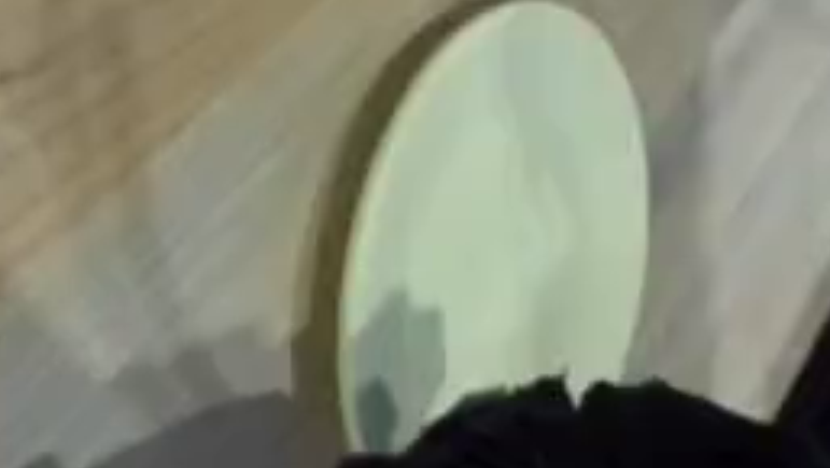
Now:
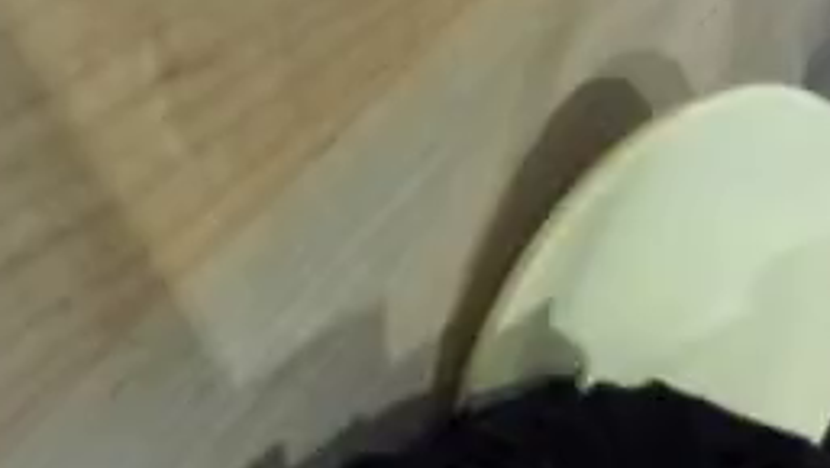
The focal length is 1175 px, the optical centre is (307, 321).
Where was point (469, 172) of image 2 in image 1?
[332, 153]
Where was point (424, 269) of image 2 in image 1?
[298, 240]
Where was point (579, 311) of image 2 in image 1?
[429, 258]
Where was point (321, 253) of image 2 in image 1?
[182, 225]
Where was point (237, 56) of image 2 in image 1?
[66, 61]
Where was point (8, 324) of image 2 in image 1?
out of view
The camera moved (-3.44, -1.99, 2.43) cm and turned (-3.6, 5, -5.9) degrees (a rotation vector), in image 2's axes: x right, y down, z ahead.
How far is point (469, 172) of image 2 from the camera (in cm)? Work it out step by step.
In image 1: (332, 153)
Lens distortion: small
With the camera's turn undone = (332, 153) rotated by (3.6, -5, 5.9) degrees = (250, 75)
Shift in x = 250 - 469 = -219 px
Pixels from centre = 250 - 307 = -57 px
Depth = (focal length · move right - pixels from centre · move ahead) / shift = (1175 · (-3.44) - (-57) · 2.43) / (-219) = (-4042 - (-138.51)) / (-219) = -3903.49 / (-219) = 17.8 cm
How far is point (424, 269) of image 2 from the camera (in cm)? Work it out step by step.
In image 1: (298, 240)
Lens distortion: small
With the camera's turn undone = (298, 240) rotated by (3.6, -5, 5.9) degrees = (207, 159)
Shift in x = 207 - 424 = -217 px
Pixels from centre = 207 - 307 = -100 px
Depth = (focal length · move right - pixels from centre · move ahead) / shift = (1175 · (-3.44) - (-100) · 2.43) / (-217) = (-4042 - (-243)) / (-217) = -3799 / (-217) = 17.5 cm
